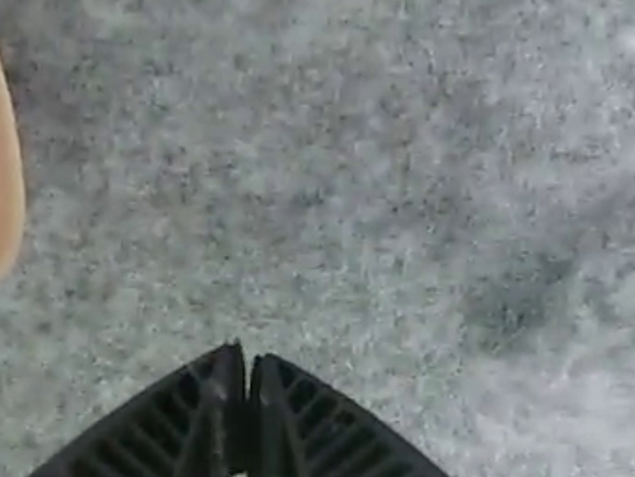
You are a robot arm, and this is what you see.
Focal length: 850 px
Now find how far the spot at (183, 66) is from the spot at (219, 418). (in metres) 0.071
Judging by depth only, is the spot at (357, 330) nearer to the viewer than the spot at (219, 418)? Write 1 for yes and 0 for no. 0
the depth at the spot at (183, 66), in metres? 0.158
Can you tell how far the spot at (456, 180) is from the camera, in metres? 0.172
